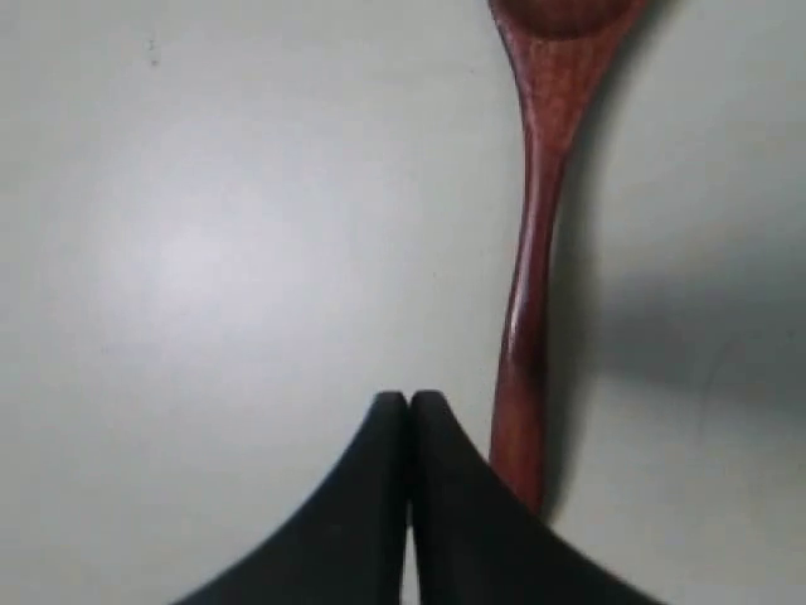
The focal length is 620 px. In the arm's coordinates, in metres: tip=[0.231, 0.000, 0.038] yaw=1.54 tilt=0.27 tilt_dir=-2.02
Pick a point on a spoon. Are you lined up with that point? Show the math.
Spoon: pixel (561, 43)
Spot straight below the gripper: (450, 350)
Error right in the image ≈ 0.024 m
Error up in the image ≈ 0.075 m
Image right, in the arm's axes = (cos(yaw), sin(yaw)) = (cos(1.54), sin(1.54)) = (0.031, 1.000)
Image up, in the arm's axes = (-sin(yaw), cos(yaw)) = (-1.000, 0.031)
Move = error right * image right + error up * image up = 0.024 * (0.031, 1.000) + 0.075 * (-1.000, 0.031) = (-0.074, 0.026) m
Goal = tip + move = (0.231, 0.000) + (-0.074, 0.026) = (0.157, 0.026) m
Distance to move = sqrt((-0.074)^2 + 0.026^2) = 0.078 m
Lined up (within 0.02 m)? 0.078 >= 0.02, so no
